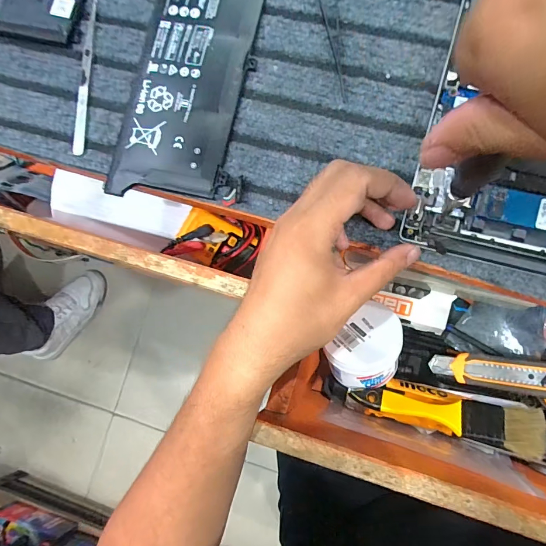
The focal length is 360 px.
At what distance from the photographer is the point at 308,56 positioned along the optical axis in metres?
0.306

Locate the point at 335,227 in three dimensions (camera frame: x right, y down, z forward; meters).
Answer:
(0.036, -0.024, 0.206)

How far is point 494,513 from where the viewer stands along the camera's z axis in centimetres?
21.5

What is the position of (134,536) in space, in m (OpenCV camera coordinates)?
(-0.097, 0.188, 0.250)

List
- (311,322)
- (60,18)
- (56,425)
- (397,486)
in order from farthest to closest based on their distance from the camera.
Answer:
(56,425) → (60,18) → (397,486) → (311,322)

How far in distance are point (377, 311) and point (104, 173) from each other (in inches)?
10.59

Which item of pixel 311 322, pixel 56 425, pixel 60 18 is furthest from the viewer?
pixel 56 425

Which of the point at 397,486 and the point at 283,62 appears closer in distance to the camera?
the point at 397,486

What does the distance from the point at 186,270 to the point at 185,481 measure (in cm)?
15.3

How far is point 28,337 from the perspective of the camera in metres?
1.040

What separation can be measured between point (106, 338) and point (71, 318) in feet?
0.357

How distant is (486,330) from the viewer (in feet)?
1.209

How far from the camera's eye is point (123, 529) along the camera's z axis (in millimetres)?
260

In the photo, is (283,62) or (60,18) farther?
(60,18)

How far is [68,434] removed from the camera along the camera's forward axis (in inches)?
43.68

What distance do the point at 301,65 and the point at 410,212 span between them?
0.492 ft

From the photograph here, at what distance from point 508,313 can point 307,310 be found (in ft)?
0.918

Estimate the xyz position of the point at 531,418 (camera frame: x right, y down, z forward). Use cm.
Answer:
(24.1, 13.5, 29.9)

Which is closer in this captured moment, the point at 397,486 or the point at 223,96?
the point at 397,486

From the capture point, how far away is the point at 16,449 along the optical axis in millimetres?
1166

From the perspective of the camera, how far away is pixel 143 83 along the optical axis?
32.7 cm

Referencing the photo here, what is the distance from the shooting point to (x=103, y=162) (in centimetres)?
32.9

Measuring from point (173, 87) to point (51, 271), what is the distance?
1.095 meters
